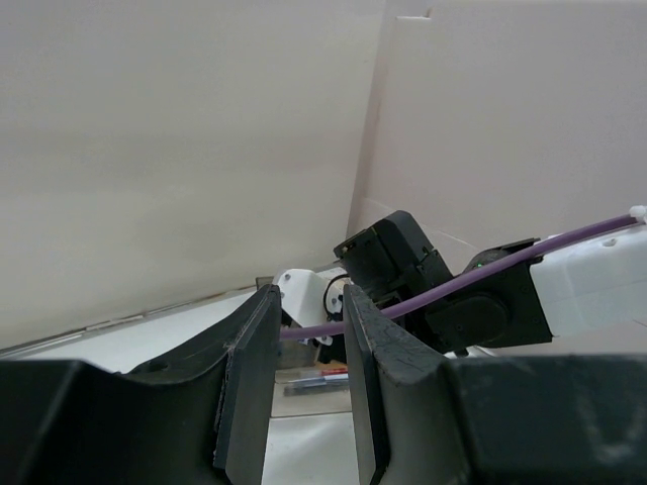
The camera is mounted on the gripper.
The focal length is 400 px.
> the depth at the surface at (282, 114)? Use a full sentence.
From where the picture was taken, the surface at (282, 114) is about 26.8 in away.
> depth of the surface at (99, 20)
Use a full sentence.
The estimated depth of the surface at (99, 20) from the camera is 18.1 in.
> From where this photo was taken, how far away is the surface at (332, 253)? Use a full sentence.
Seen from the camera, the surface at (332, 253) lies at a depth of 36.3 in.
